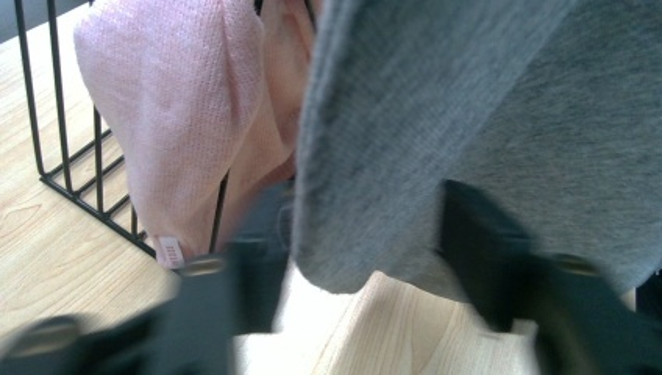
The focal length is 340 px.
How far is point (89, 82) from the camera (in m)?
0.137
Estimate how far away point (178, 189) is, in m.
0.156
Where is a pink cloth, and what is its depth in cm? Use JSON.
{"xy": [183, 88], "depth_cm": 12.2}
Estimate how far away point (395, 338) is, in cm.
21.7
